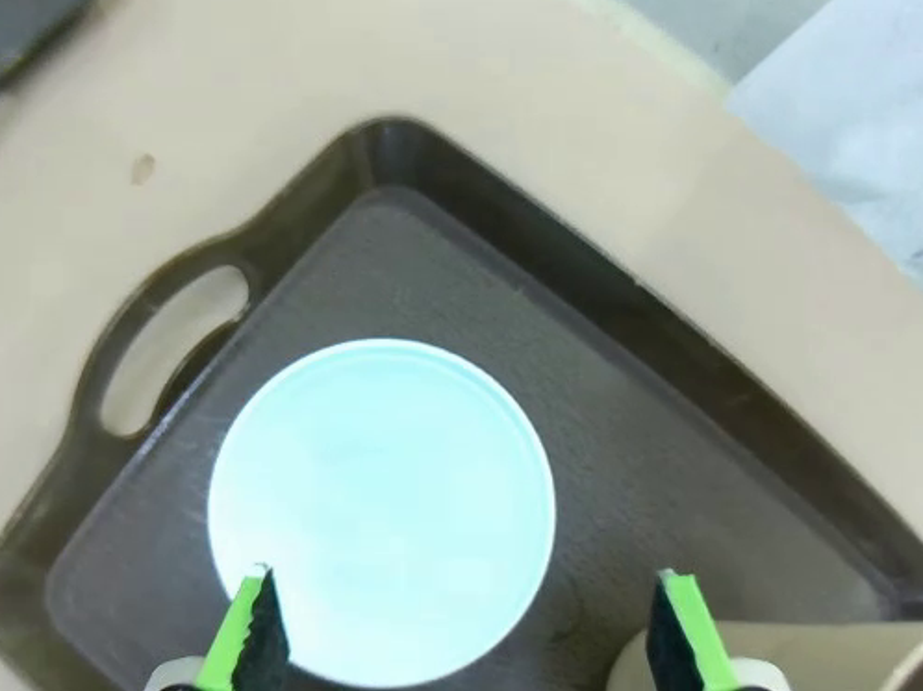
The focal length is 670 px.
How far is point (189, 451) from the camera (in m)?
0.252
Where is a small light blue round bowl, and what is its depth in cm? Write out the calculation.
Pixel: (384, 512)
Endpoints: (265, 384), (503, 635)
Apparent size = √((503 − 265)² + (635 − 384)²) = 346 px
Real size ≈ 11.1 cm
Distance = focal length × real size ÷ apparent size = 670 × 11.1 ÷ 346 = 21.5 cm
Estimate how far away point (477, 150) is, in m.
0.301
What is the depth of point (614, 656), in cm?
26.3
